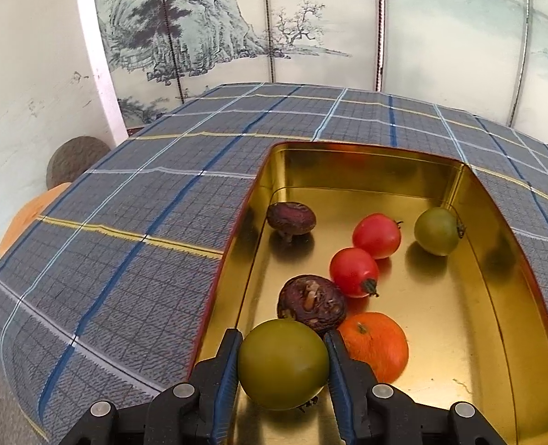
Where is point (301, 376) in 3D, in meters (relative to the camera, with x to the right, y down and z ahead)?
(0.010, 0.053, 0.088)

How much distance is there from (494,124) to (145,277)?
2.314 feet

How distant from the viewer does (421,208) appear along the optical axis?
22.9 centimetres

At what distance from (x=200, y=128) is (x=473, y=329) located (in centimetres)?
43.5

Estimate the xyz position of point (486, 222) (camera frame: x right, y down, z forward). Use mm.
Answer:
(157, -6, 166)

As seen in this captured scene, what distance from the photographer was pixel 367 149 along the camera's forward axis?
22.2 centimetres

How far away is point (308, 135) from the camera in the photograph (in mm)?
361

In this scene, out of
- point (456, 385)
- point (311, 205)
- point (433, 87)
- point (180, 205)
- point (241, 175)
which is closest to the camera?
point (456, 385)

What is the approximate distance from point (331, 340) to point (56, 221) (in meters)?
0.34

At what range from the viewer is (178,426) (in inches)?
2.14

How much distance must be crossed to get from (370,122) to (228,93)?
0.35 metres

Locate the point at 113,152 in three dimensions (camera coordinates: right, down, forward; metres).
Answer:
(-0.267, -0.125, 0.408)

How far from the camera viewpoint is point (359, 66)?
831 mm

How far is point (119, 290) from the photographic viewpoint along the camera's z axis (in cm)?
18.5

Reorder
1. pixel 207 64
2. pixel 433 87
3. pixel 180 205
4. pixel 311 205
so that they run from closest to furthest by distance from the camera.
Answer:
pixel 311 205
pixel 180 205
pixel 433 87
pixel 207 64

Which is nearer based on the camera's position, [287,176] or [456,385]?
[456,385]

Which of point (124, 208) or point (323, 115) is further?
point (323, 115)

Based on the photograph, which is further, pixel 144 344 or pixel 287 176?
pixel 287 176

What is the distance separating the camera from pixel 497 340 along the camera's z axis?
12.7 centimetres

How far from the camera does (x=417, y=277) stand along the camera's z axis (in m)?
0.17

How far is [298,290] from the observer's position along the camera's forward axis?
145 millimetres

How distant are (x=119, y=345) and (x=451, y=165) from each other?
291mm

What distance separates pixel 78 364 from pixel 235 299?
0.398ft
